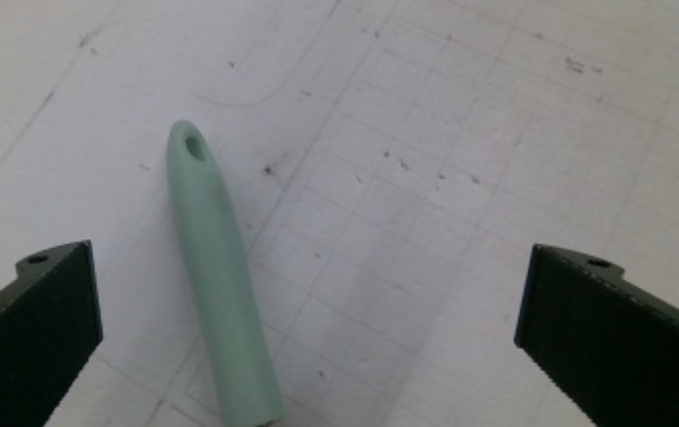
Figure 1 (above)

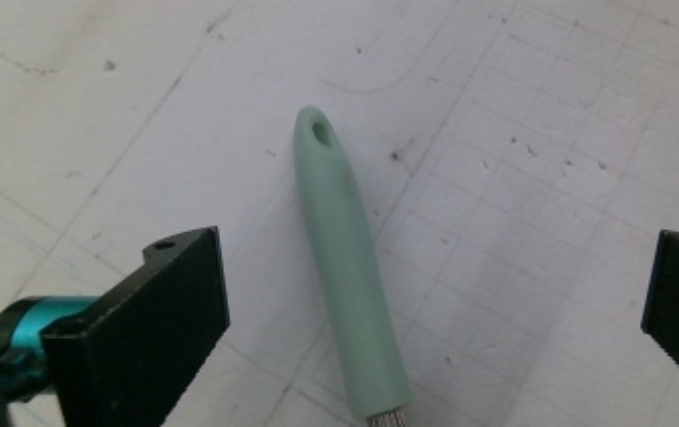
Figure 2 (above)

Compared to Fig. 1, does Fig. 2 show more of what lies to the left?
Yes.
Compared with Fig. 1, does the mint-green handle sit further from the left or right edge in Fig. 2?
Left.
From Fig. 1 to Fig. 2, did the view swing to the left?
Yes.
